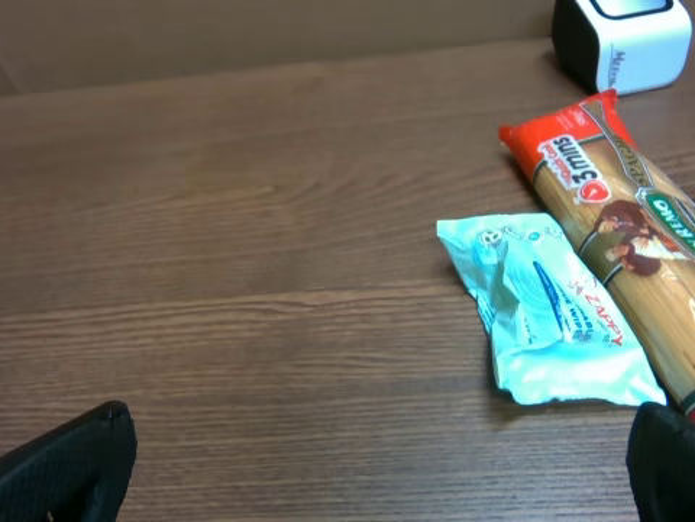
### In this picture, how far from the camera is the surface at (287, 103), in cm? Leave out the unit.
51.1

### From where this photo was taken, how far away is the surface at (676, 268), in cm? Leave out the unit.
23.8

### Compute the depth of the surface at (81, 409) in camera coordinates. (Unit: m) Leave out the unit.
0.273

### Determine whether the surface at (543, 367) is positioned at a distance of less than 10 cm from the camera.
No.

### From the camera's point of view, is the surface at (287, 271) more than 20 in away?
No.

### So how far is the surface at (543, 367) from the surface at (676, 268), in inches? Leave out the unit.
3.6

